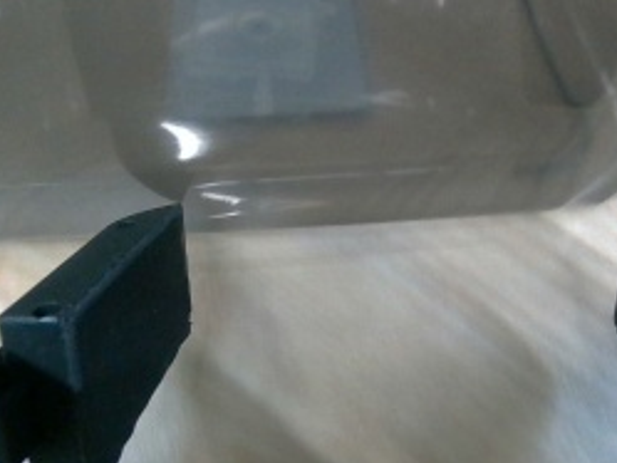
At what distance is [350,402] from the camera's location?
106 mm

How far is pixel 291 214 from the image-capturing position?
11.7cm

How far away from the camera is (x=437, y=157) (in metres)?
0.12

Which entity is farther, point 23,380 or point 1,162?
point 1,162

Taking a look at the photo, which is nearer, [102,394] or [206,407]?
[102,394]

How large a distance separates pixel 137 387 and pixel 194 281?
0.142 feet

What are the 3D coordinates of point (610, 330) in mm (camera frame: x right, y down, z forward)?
(66, 22, 114)

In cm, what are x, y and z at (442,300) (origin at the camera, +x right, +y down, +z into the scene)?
(2.9, 1.5, 11.6)

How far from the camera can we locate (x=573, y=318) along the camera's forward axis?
0.377 feet

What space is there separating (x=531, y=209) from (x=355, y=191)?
42mm

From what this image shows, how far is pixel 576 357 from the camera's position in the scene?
11.1 cm

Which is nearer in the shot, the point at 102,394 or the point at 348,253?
the point at 102,394

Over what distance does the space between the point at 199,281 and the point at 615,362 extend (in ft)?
0.30

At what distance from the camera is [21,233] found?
0.11 metres

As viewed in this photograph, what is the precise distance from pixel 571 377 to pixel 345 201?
0.195 ft

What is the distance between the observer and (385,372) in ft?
0.36

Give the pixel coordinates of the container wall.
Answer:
(256, 73)

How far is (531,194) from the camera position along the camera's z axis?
0.12m
